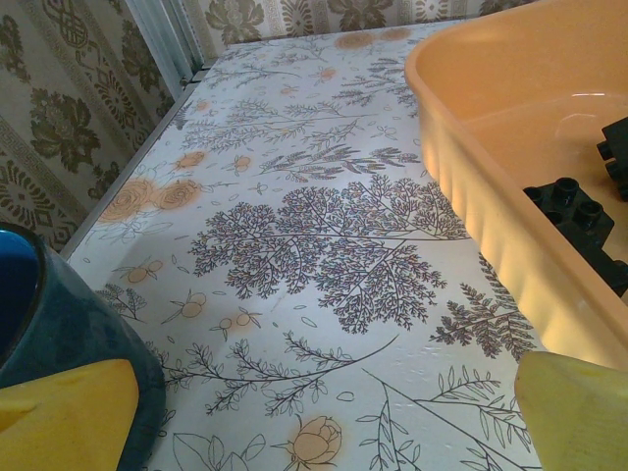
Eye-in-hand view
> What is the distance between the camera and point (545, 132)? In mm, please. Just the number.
230
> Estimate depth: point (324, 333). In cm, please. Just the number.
17.6
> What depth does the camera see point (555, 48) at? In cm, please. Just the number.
22.6
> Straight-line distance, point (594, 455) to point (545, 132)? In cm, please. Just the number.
21.1
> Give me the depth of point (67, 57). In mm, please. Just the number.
327
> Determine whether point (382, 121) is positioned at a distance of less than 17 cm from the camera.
no
